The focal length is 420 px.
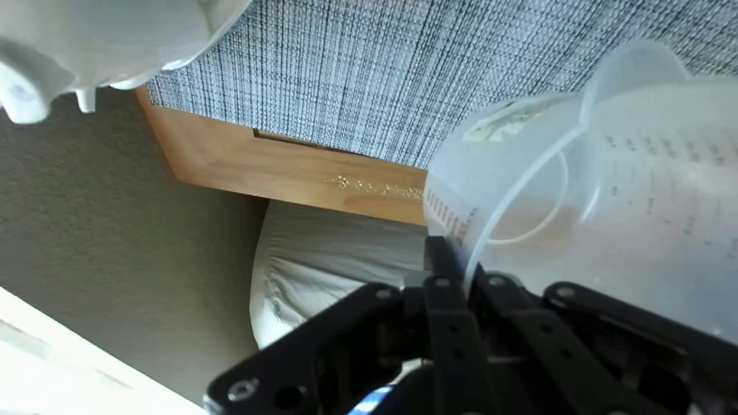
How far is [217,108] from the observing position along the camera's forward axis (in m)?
0.282

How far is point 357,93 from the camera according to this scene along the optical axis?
257 millimetres

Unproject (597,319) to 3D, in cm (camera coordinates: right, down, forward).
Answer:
(5.8, 2.8, 11.0)

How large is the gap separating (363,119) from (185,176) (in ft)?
0.583

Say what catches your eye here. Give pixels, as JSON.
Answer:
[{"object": "plastic jar", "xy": [640, 190]}]

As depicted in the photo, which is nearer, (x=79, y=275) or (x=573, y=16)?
(x=573, y=16)

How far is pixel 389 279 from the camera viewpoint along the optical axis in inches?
24.00

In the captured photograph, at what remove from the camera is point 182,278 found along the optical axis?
0.587 meters

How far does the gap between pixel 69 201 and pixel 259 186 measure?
0.533 ft

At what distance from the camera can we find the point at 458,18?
20.8 cm

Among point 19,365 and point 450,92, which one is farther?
point 19,365

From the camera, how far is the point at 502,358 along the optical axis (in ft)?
0.325

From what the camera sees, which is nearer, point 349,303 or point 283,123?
point 349,303

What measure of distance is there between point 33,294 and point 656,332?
42.3 centimetres

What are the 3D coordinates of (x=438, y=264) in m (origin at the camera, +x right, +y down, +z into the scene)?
(0.022, 0.018, 0.142)

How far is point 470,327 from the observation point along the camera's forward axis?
0.321ft

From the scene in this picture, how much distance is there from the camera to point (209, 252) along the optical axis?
25.43 inches

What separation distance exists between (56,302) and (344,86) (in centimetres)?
32.6
